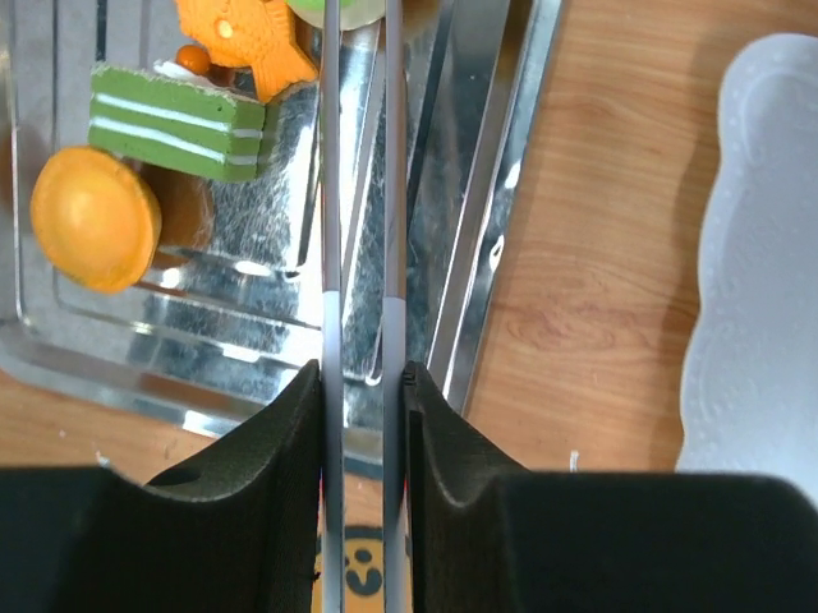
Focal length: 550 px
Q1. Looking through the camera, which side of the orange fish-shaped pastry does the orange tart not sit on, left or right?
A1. right

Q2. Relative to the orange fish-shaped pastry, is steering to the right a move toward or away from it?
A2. away from

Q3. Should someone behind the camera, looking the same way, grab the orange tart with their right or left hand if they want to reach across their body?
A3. right

